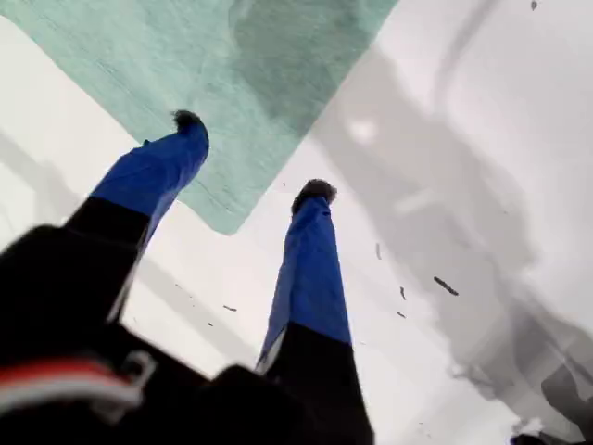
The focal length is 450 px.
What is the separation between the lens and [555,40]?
0.533 ft

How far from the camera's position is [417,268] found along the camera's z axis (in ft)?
0.787

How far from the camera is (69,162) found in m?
0.306

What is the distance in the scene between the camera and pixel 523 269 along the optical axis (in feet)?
0.712

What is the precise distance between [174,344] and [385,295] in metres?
0.207

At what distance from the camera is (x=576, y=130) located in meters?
0.176

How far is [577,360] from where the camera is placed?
23.4cm

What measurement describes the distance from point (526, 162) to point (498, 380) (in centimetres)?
13.7

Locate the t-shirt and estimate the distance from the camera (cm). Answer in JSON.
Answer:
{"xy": [140, 55], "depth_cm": 23.4}

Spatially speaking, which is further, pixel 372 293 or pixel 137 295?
pixel 137 295

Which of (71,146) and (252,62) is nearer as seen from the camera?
(252,62)

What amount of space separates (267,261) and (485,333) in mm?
129

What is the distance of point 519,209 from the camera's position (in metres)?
0.202

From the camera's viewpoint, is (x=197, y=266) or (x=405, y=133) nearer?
(x=405, y=133)

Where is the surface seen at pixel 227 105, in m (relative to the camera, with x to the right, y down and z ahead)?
(-0.034, -0.059, 0.230)

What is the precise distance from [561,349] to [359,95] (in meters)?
0.165

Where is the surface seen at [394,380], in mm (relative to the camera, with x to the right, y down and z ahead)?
(65, 103, 296)

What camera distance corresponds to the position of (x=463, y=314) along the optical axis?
24.5 cm
